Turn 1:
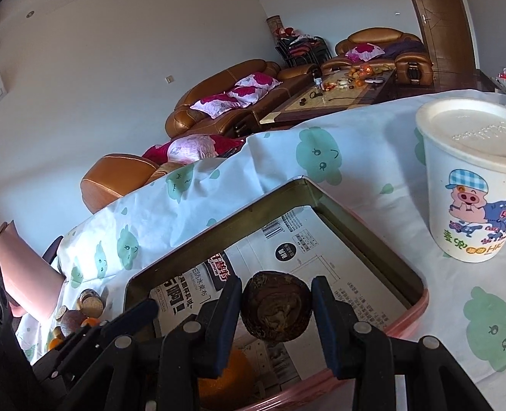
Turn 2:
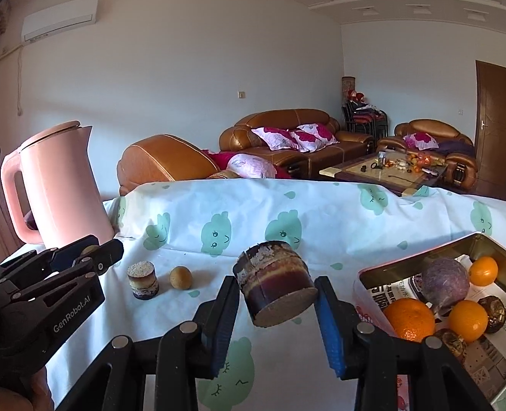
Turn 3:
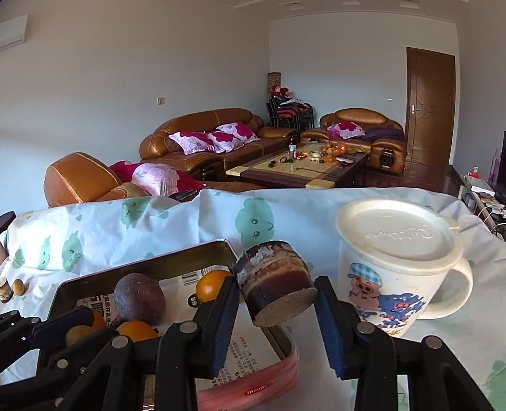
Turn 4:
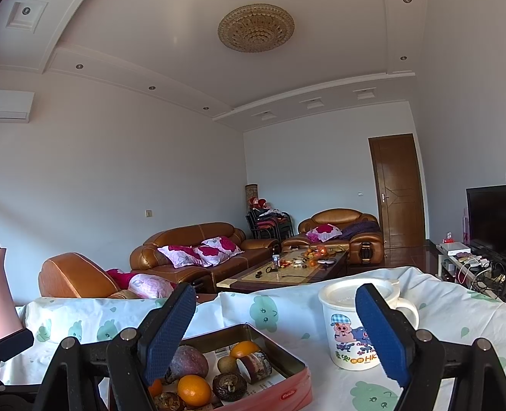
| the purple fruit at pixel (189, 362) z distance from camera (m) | 0.22 |
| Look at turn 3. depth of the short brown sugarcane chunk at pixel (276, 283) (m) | 0.09 |
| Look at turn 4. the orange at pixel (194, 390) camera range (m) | 0.18 |
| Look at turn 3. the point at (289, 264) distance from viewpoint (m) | 0.10 |
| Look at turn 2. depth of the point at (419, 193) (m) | 0.29 |
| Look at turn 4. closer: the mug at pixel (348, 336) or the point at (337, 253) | mug at pixel (348, 336) |
